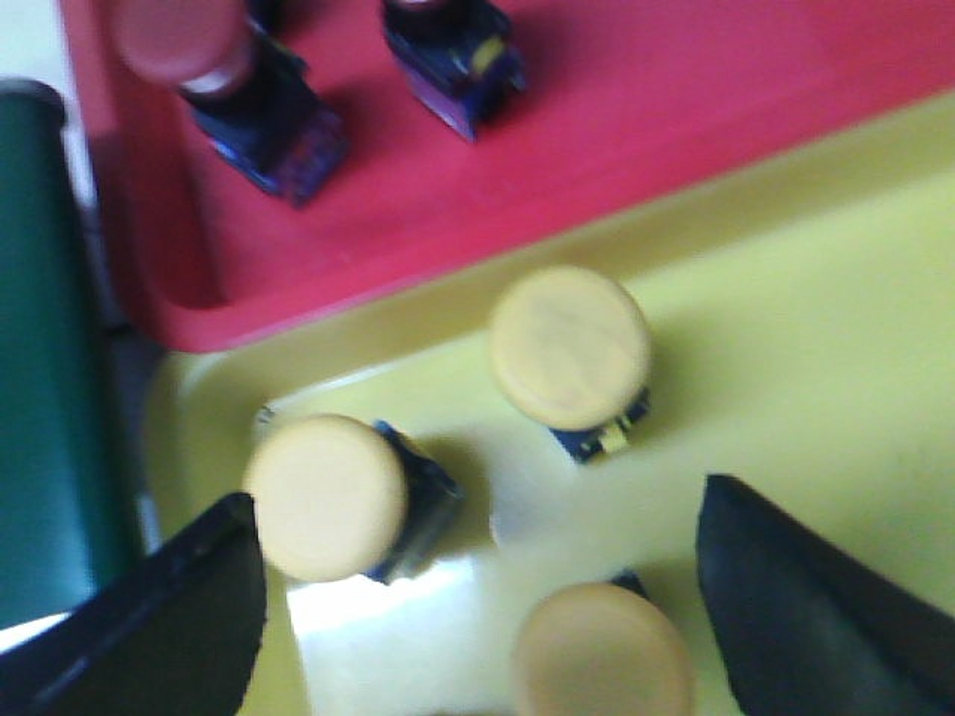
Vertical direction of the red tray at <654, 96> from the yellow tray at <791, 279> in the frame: up
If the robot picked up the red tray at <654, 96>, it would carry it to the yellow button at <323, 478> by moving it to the left in the frame.
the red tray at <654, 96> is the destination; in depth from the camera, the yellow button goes farther
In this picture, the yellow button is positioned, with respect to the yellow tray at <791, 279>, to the left.
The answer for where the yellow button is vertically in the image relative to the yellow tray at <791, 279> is down.
